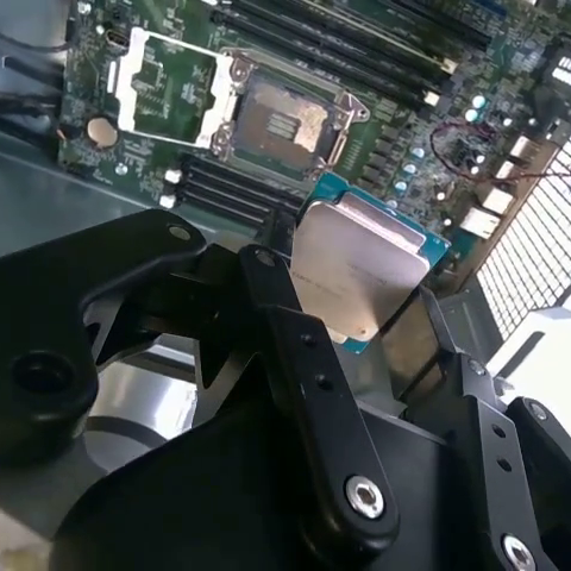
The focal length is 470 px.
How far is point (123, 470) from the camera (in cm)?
6.1
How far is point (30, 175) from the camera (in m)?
0.32
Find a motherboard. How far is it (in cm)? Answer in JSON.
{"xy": [211, 110], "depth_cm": 30.6}
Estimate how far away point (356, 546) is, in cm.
5.7
